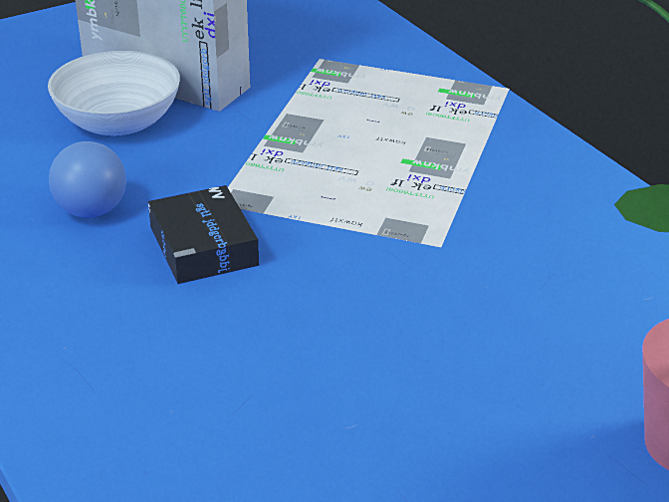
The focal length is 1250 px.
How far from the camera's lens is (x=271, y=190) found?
1148mm

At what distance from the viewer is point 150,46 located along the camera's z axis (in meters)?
1.264

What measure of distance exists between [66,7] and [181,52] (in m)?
0.278

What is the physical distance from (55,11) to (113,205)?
0.445 meters

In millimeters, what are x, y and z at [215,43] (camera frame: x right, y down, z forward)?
(-116, -203, 1219)

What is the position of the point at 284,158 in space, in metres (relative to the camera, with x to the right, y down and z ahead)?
(-0.048, -0.088, 1.193)

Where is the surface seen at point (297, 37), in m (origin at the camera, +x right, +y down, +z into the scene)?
(-0.042, -0.240, 1.400)

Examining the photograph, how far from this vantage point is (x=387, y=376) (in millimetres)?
944

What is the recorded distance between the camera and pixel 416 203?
113.2 centimetres

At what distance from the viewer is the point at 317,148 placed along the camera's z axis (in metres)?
1.208

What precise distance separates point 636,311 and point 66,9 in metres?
0.786

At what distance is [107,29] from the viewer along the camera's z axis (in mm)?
1282

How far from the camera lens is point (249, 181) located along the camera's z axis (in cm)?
116.0

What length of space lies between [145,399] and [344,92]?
48.9cm

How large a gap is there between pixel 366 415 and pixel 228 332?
0.143 metres

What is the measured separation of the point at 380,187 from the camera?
115.3 cm

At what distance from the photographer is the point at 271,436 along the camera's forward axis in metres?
0.892
